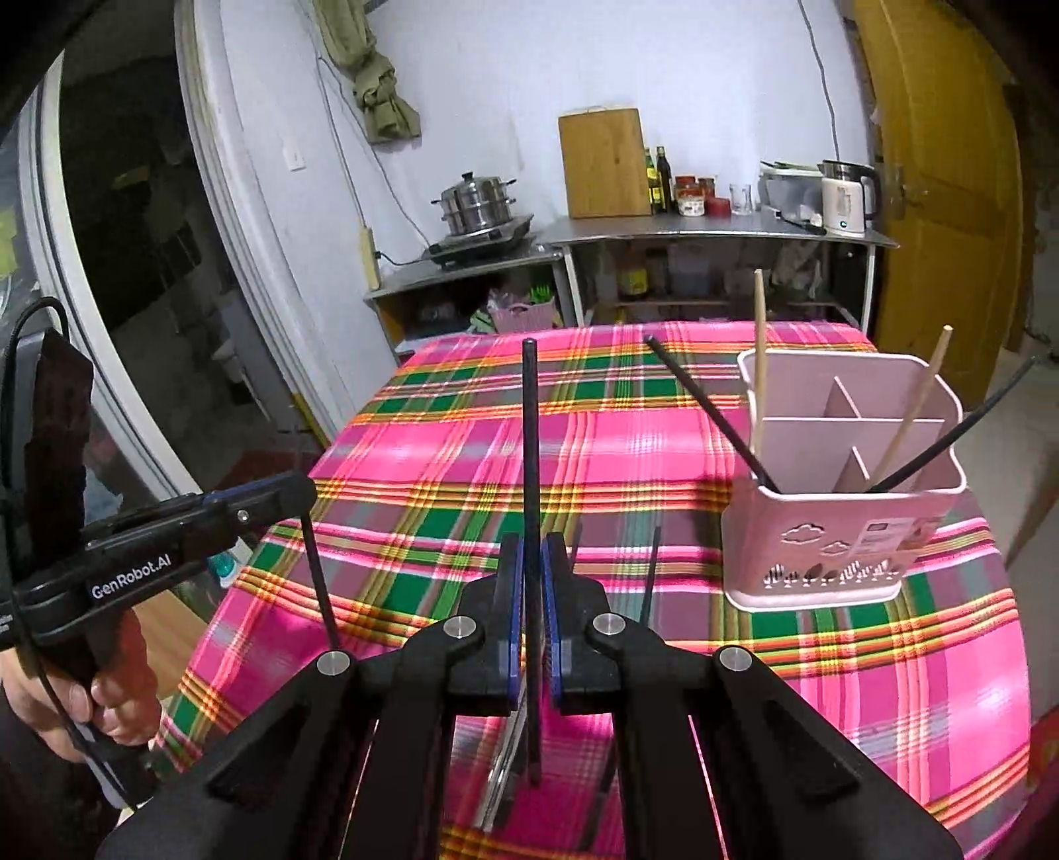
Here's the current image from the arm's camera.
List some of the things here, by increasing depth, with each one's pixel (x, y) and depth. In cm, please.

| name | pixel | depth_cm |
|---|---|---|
| pink plastic basket | [814, 464] | 20.2 |
| clear drinking glass | [741, 195] | 114.0 |
| glass jar | [690, 196] | 119.3 |
| dark glass bottle | [664, 170] | 119.8 |
| wooden cutting board | [602, 150] | 121.0 |
| stainless steel pot | [474, 204] | 121.7 |
| pink plastic basket | [517, 317] | 130.3 |

